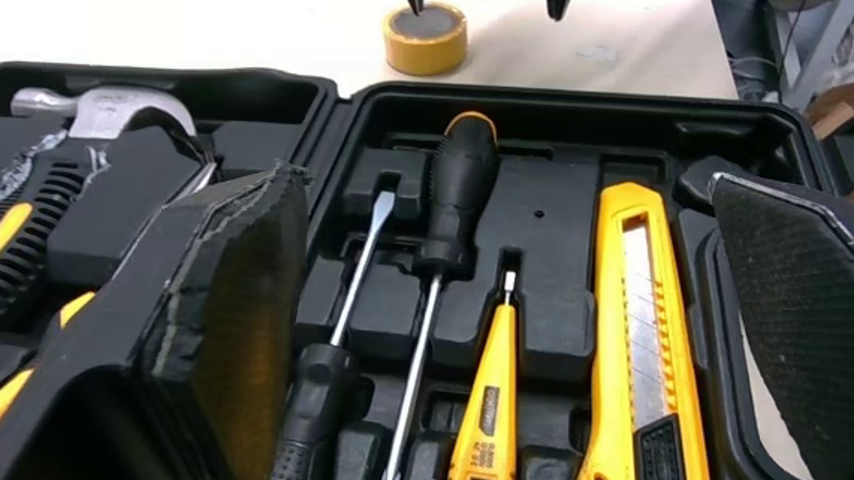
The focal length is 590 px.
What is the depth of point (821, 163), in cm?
21.0
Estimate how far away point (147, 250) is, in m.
0.06
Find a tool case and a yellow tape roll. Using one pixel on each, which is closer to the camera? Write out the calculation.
Tool case: pixel (148, 456), depth ~ 5.9 cm
Yellow tape roll: pixel (428, 41), depth ~ 29.7 cm
Depths: 5.9 < 29.7
Closer: tool case
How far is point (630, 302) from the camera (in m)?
0.19
